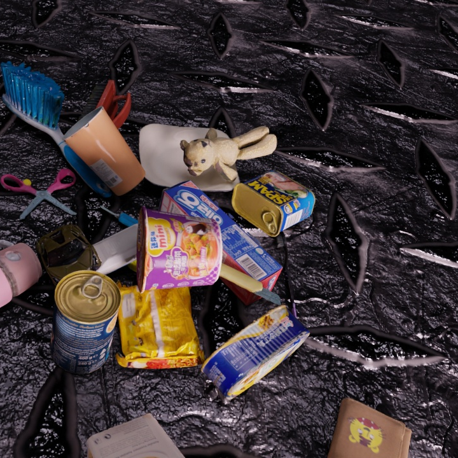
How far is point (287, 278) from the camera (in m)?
0.841
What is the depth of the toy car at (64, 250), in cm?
76.4
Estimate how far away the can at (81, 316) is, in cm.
69.3
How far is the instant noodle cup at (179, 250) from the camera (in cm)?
74.2
